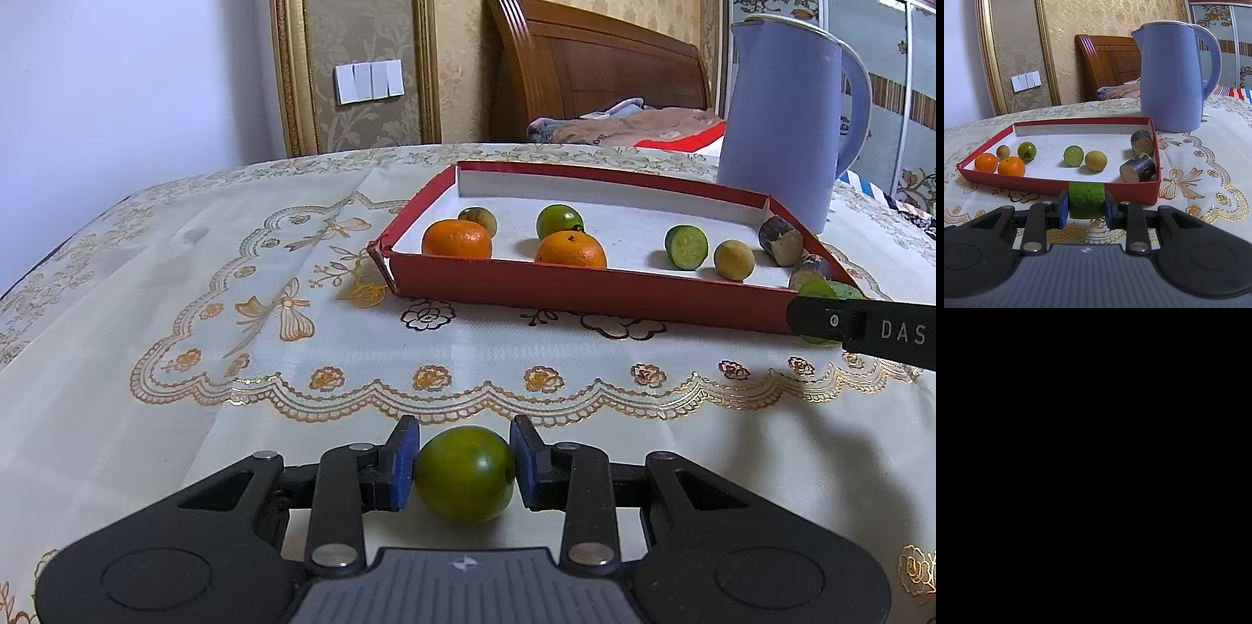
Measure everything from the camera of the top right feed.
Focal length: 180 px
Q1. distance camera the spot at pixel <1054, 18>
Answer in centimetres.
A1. The spot at pixel <1054, 18> sits about 92.5 centimetres away.

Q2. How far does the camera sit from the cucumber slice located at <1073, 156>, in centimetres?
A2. Approximately 27.0 centimetres.

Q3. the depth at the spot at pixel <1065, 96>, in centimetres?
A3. I'd estimate 116.7 centimetres.

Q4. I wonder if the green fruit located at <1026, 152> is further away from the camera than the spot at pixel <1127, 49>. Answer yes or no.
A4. no

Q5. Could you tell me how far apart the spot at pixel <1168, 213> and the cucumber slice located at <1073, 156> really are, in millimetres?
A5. 202 millimetres or so.

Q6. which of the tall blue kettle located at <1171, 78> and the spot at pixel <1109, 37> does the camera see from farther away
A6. The spot at pixel <1109, 37>, by depth.

